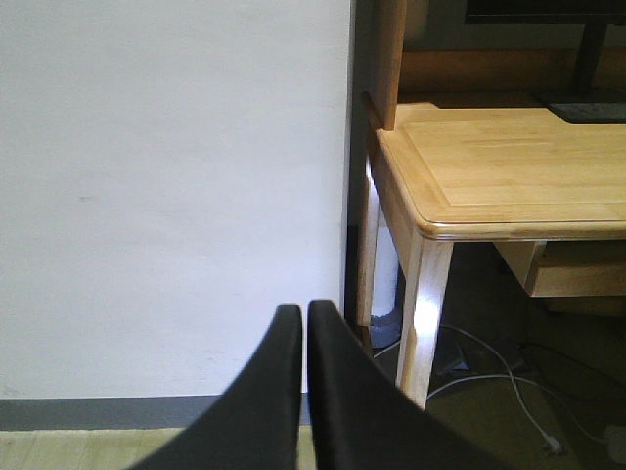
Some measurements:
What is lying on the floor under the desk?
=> Some thin cables are lying on the floor under the desk.
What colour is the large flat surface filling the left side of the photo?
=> White
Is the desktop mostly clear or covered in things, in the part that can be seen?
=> Mostly clear
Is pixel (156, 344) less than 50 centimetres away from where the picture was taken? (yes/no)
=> No
